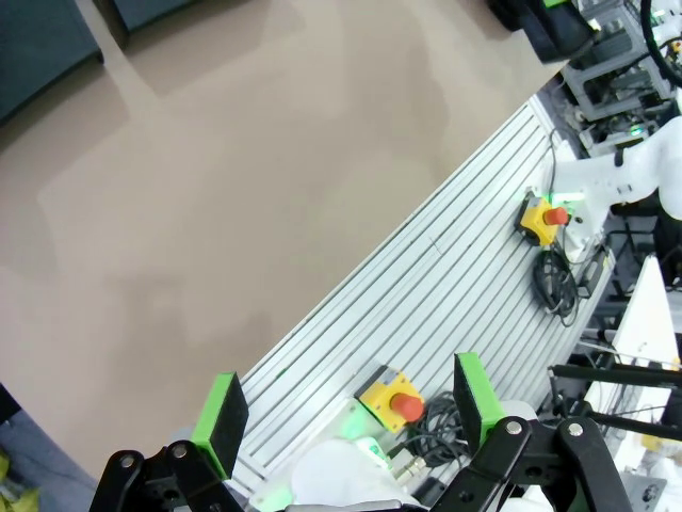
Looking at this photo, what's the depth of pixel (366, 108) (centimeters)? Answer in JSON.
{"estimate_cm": 47.3}
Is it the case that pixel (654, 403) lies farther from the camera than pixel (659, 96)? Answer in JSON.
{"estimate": false}
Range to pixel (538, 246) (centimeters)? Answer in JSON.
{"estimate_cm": 81.0}
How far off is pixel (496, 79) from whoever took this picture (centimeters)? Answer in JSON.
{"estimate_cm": 58.7}
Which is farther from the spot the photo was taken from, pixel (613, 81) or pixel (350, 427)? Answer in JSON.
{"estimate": "pixel (613, 81)"}
